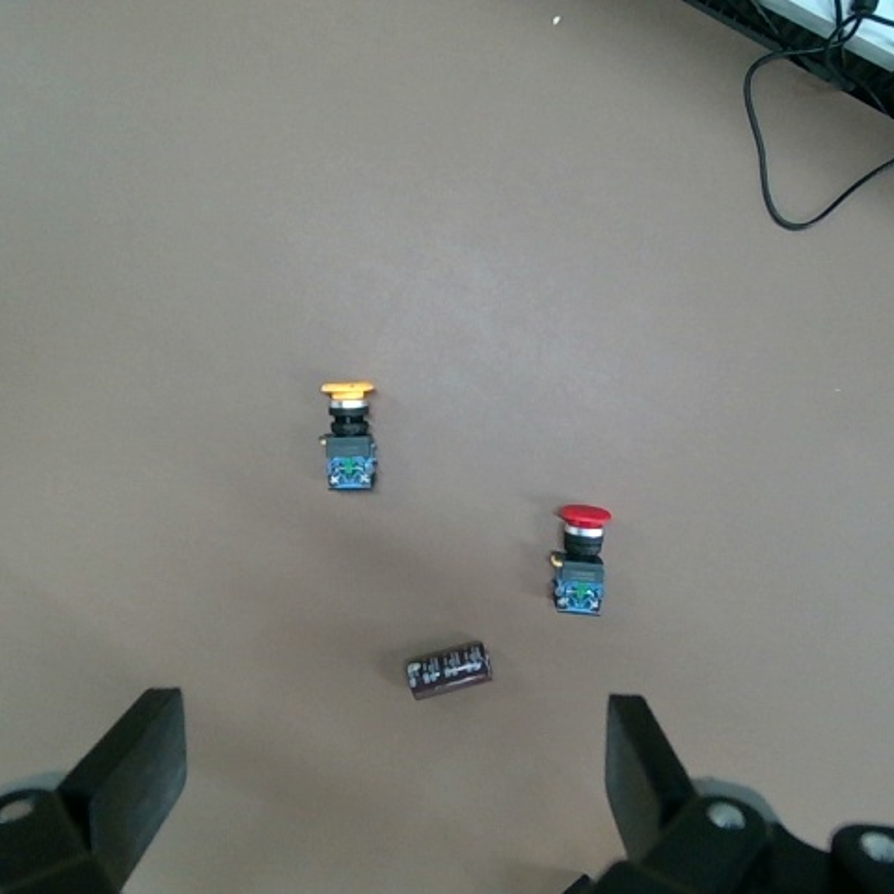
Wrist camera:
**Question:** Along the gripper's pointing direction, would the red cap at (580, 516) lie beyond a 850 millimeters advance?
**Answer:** No

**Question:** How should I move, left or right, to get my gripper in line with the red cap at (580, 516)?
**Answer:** right

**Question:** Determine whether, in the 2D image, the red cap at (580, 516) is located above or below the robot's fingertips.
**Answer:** Above

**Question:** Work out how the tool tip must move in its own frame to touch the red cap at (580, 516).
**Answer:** Right by 112 millimeters, down by 35 millimeters and forward by 377 millimeters

